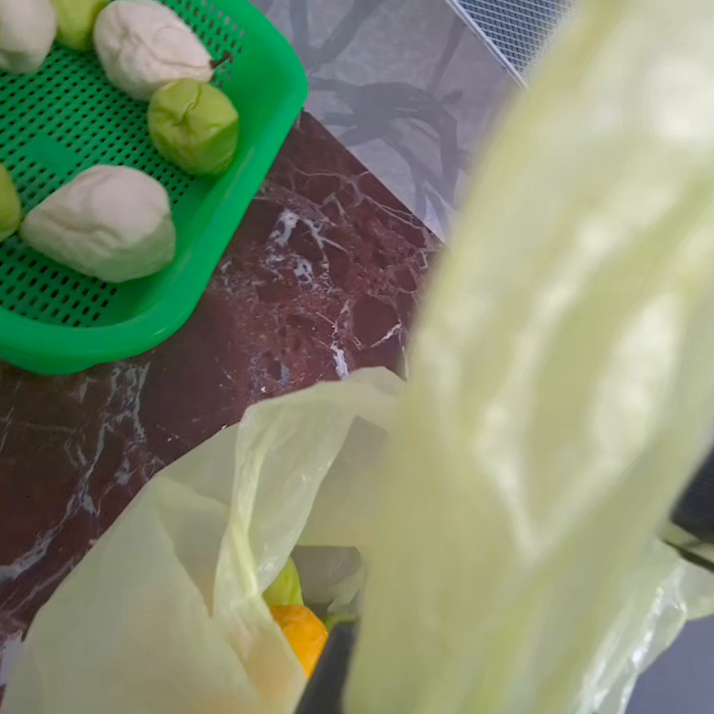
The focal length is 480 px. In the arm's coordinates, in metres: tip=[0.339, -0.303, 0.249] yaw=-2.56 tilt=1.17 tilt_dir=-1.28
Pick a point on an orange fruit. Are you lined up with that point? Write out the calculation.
Orange fruit: pixel (307, 635)
Spot straight below the gripper: (143, 697)
Gap right in the image ~ 0.022 m
Gap up in the image ~ 0.013 m
Image right, in the arm's axes = (cos(yaw), sin(yaw)) = (cos(-2.56), sin(-2.56)) = (-0.836, -0.549)
Image up, in the arm's axes = (-sin(yaw), cos(yaw)) = (0.549, -0.836)
Move = gap right * image right + gap up * image up = 0.022 * (-0.836, -0.549) + 0.013 * (0.549, -0.836) = (-0.011, -0.023) m
Target = tip + move = (0.339, -0.303) + (-0.011, -0.023) = (0.328, -0.326) m
Length of the move = sqrt((-0.011)**2 + (-0.023)**2) = 0.025 m
Lined up (within 0.02 m)? 0.025 >= 0.02, so no
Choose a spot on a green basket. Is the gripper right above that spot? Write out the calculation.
Green basket: pixel (52, 122)
Spot straight below the gripper: (143, 697)
Gap right in the image ~ -0.166 m
Gap up in the image ~ 0.343 m
Image right, in the arm's axes = (cos(yaw), sin(yaw)) = (cos(-2.56), sin(-2.56)) = (-0.836, -0.549)
Image up, in the arm's axes = (-sin(yaw), cos(yaw)) = (0.549, -0.836)
Move = gap right * image right + gap up * image up = -0.166 * (-0.836, -0.549) + 0.343 * (0.549, -0.836) = (0.327, -0.196) m
Target = tip + move = (0.339, -0.303) + (0.327, -0.196) = (0.666, -0.499) m
Length of the move = sqrt(0.327**2 + (-0.196)**2) = 0.381 m
Lined up (within 0.02 m)? 0.381 >= 0.02, so no
